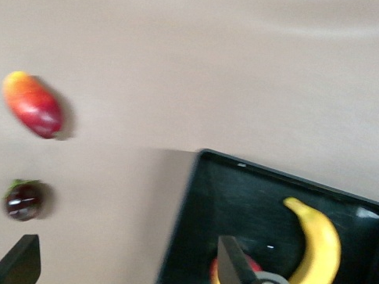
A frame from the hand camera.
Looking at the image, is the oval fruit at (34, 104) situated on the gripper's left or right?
Left.
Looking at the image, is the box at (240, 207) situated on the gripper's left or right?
Right.
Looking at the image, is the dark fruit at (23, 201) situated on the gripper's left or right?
Left.
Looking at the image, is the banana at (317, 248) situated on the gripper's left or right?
Right.
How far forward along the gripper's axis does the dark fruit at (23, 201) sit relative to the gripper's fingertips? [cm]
29.1 cm.
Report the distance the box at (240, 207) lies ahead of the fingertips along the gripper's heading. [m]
0.303 m.
